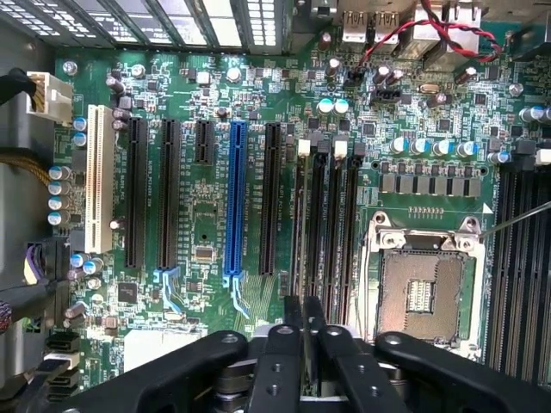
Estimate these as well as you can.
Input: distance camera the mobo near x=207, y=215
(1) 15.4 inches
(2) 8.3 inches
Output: (2)
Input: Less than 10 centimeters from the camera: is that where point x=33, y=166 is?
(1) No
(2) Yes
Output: (1)
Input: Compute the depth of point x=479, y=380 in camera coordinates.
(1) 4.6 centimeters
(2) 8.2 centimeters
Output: (2)
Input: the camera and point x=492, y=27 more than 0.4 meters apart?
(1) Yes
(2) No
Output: (2)
